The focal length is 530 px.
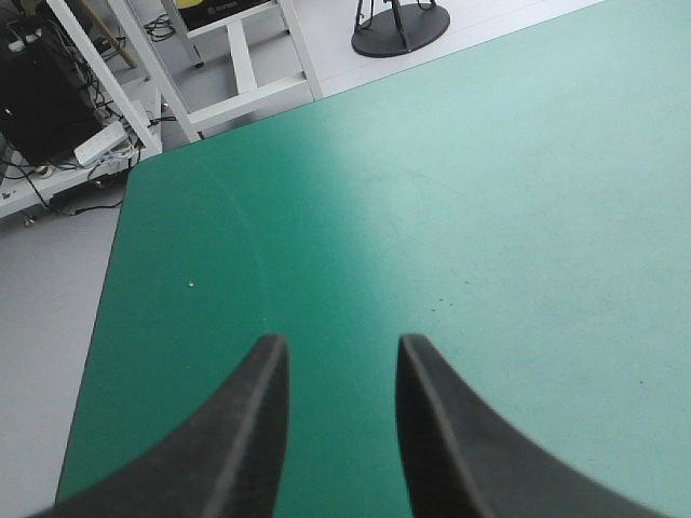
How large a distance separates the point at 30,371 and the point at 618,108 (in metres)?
2.043

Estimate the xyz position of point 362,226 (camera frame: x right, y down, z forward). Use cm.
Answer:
(2.3, -0.7, 59.8)

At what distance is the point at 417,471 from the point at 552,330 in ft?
1.253

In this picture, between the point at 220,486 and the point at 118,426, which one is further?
the point at 118,426

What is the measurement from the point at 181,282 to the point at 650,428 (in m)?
0.476

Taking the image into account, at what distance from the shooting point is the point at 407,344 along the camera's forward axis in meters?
0.110

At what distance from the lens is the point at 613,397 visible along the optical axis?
391 millimetres

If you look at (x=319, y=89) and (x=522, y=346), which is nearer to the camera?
(x=522, y=346)

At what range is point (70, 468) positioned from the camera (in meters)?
0.487

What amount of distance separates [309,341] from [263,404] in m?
0.425

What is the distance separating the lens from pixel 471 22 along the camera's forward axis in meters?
2.632

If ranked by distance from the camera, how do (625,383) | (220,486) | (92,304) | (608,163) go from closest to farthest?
1. (220,486)
2. (625,383)
3. (608,163)
4. (92,304)

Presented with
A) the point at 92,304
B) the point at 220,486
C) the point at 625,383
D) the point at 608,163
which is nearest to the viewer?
the point at 220,486

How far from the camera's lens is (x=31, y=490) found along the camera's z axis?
157.9cm

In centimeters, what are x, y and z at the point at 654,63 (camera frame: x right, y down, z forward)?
(37.5, -20.3, 64.6)

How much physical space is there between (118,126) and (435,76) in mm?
2207

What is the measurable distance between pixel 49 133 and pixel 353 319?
8.187 feet

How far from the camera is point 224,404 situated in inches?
3.40

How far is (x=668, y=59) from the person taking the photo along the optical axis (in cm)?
64.1

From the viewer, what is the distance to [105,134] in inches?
102.33

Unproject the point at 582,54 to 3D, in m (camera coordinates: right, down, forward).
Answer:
(0.314, -0.232, 0.702)

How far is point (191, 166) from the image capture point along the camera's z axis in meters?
0.800

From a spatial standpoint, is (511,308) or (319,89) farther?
(319,89)
